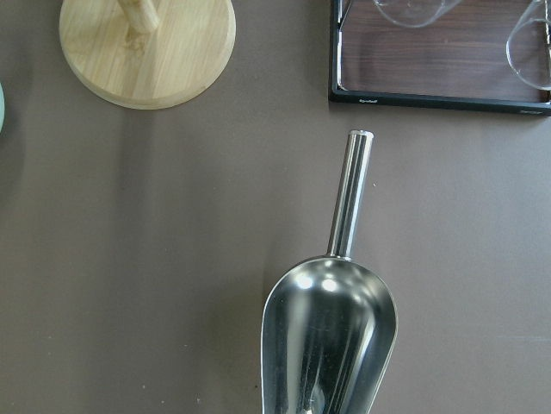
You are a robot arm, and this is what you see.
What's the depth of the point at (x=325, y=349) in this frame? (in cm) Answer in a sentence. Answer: That's 29.4 cm.
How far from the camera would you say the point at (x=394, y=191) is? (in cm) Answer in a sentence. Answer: That's 34.2 cm.
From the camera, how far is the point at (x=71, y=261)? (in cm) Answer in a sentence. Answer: It's roughly 31.9 cm from the lens.
